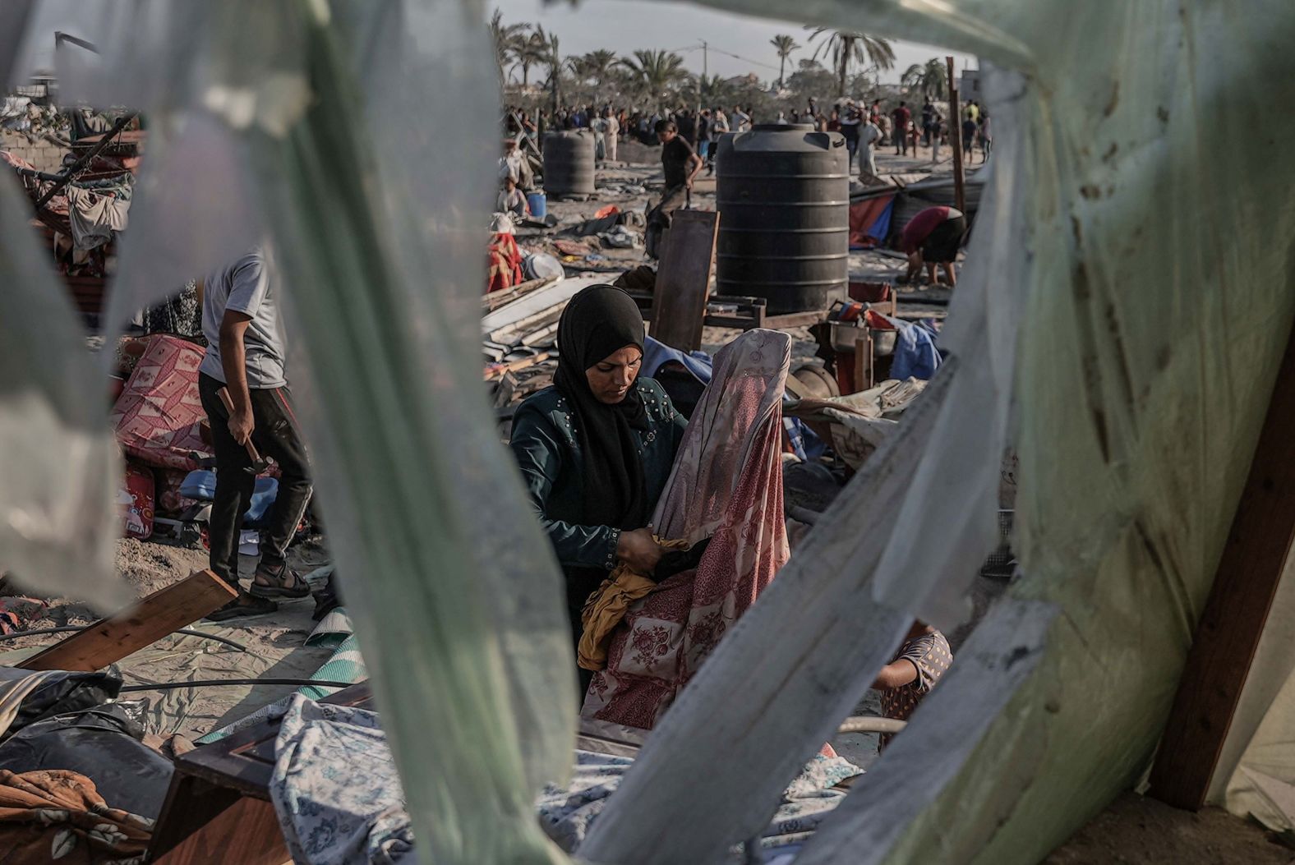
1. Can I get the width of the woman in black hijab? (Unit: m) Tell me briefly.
The breadth of the woman in black hijab is about 0.4m.
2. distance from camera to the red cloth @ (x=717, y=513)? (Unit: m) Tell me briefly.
The red cloth @ (x=717, y=513) is at a depth of 4.6m.
